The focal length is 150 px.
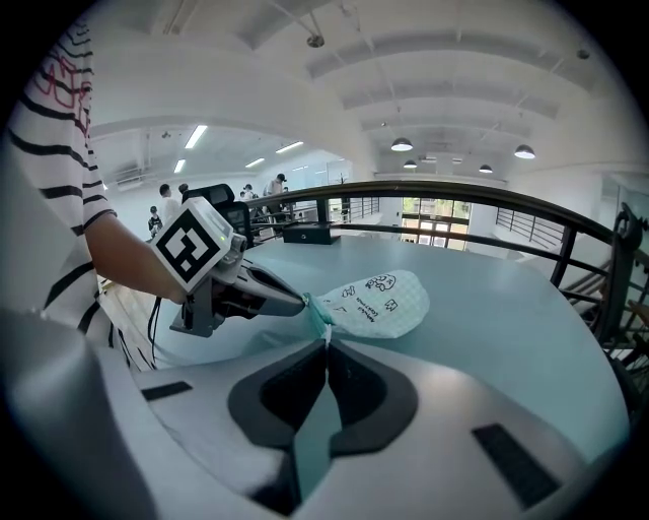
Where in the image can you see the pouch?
(382, 301)

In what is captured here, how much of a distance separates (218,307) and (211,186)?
3.588 ft

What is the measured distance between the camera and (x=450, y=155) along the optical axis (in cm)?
417.7

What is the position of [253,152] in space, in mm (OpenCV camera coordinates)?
(-2745, -4065, 4614)

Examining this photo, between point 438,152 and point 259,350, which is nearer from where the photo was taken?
point 259,350

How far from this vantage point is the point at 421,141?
162.29 inches

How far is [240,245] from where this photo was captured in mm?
187

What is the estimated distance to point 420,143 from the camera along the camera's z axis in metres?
4.241

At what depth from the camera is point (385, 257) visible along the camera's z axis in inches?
19.92

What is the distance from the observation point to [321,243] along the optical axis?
65.8cm

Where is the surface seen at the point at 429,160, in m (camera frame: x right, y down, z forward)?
(3.989, -4.026, 4.732)

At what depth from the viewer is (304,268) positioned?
47.2 centimetres

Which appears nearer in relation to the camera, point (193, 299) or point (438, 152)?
point (193, 299)

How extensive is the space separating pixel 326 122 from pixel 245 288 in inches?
195.24

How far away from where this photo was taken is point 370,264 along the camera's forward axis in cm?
46.8

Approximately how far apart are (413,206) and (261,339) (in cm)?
821.8

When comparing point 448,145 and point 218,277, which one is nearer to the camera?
point 218,277

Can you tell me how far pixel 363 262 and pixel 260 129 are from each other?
3.818 m
